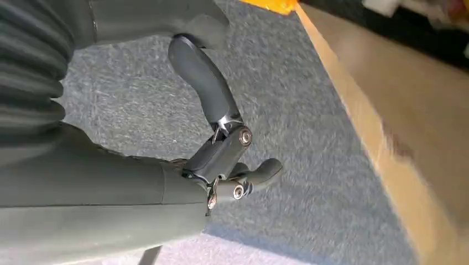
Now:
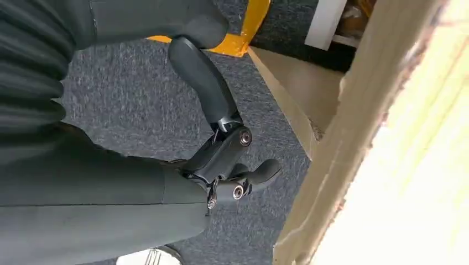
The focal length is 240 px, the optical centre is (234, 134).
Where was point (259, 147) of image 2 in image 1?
[290, 115]
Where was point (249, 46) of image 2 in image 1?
[297, 2]
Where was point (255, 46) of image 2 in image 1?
[305, 3]
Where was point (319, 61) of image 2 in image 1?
[379, 28]
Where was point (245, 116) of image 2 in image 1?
[280, 81]
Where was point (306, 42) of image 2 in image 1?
[364, 3]
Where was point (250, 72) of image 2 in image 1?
[293, 33]
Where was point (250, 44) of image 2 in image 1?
[299, 0]
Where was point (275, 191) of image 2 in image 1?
[299, 161]
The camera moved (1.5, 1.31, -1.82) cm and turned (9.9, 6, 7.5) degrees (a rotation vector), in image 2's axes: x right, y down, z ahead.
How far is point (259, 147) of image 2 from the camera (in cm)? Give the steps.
In image 1: (290, 115)
Lens distortion: small
Corrected for the turn = (290, 115) rotated by (-9.9, -6, -7.5) degrees = (264, 151)
Shift in x = 264 − 259 = 5 px, too small to triangulate
Estimated depth ≈ 88.4 cm
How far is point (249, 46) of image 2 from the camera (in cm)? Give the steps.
In image 1: (297, 2)
Lens distortion: small
Corrected for the turn = (297, 2) rotated by (-9.9, -6, -7.5) degrees = (254, 49)
Shift in x = 254 − 249 = 5 px, too small to triangulate
Estimated depth ≈ 71.3 cm
